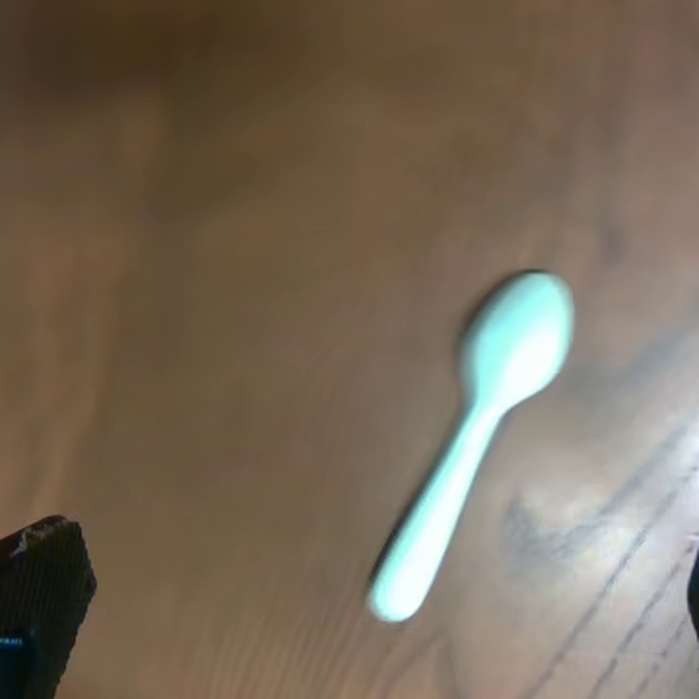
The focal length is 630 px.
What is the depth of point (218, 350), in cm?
25.9
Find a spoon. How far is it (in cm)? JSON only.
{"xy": [517, 340], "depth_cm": 24.1}
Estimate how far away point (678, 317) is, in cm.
23.6
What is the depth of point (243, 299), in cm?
25.3
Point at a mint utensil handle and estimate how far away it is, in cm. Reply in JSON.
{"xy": [422, 536], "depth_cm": 26.5}
